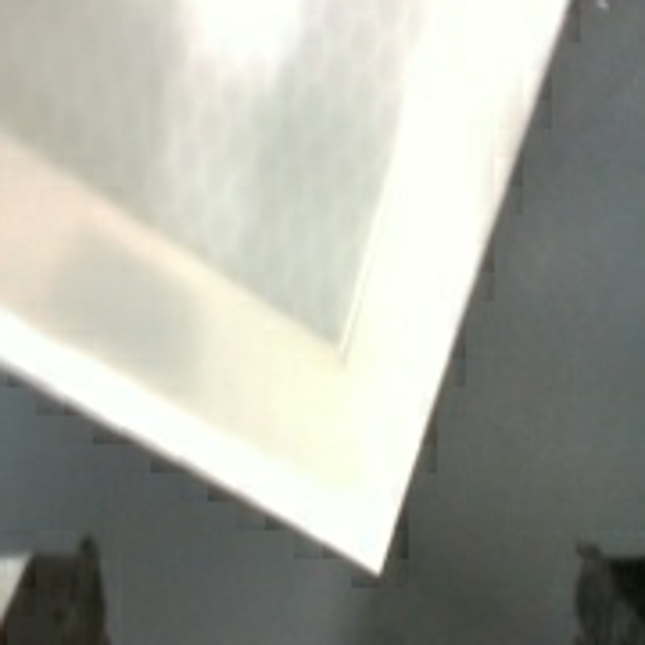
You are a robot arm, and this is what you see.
### So which is further, the point at 492,600 or the point at 385,385?
The point at 492,600

### Next: the point at 281,5 or the point at 360,632, which is closer to the camera?
The point at 281,5

### Camera distance of the point at 385,438?
Roughly 10.4 centimeters

### If I'm looking through this camera, how far away is the point at 69,216?
Roughly 11.4 centimeters

